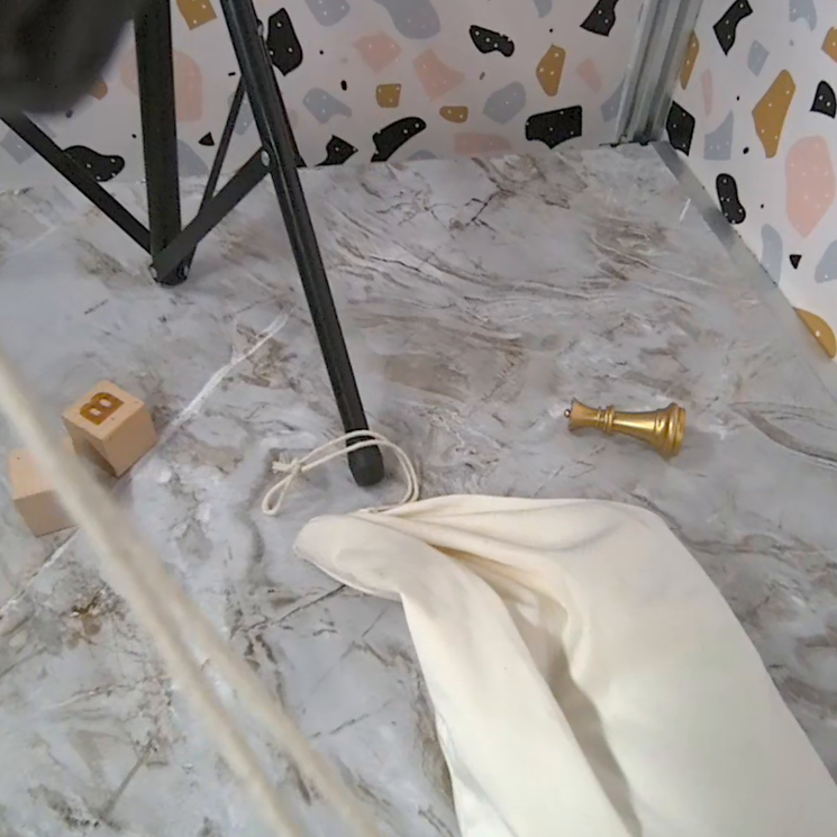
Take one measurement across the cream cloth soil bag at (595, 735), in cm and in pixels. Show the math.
Actual size ≈ 12.4 cm
Edges: (461, 832), (742, 630)
Apparent size = √((742 - 461)² + (832 - 630)²) = 346 px
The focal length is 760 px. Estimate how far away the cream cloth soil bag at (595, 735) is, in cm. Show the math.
Depth = focal length × actual size / apparent size = 760 × 12.4 / 346 = 27.2 cm
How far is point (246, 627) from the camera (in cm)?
36.0
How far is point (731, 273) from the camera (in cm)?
56.0
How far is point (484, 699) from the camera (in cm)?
25.9
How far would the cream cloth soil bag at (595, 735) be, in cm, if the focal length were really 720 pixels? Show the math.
Depth = focal length × actual size / apparent size = 720 × 12.4 / 346 = 25.8 cm
